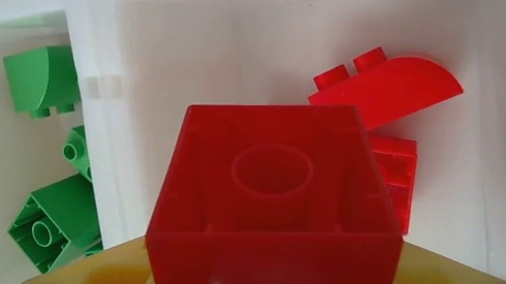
If this image were displayed mirrored, would the curved red brick located at [388, 86] show up on the left or right half?

Left.

In Hebrew reading order, which of the curved red brick located at [388, 86] or the square red brick located at [274, 214] would be read first?

The curved red brick.

